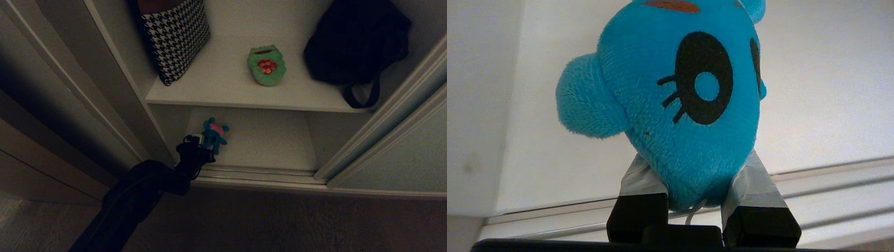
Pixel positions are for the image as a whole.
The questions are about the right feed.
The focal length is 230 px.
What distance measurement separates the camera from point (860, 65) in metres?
0.42

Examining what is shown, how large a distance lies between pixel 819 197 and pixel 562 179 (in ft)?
1.05

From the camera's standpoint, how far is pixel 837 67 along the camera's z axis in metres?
0.41

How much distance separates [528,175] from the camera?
0.816 feet

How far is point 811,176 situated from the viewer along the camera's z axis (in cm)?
30.4

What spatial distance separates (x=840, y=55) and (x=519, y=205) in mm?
551

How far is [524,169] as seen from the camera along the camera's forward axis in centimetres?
25.1

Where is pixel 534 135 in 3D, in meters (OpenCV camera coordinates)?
(-0.161, 0.008, 0.268)

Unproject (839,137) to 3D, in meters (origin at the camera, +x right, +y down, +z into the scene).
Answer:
(0.252, 0.013, 0.338)

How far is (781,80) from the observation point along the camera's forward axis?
36.8cm

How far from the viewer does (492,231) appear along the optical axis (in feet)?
0.73

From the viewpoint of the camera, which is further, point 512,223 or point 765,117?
point 765,117

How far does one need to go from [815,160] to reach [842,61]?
0.23 meters

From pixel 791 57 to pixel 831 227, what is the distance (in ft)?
0.89

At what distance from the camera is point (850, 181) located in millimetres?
312

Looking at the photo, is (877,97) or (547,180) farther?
(877,97)

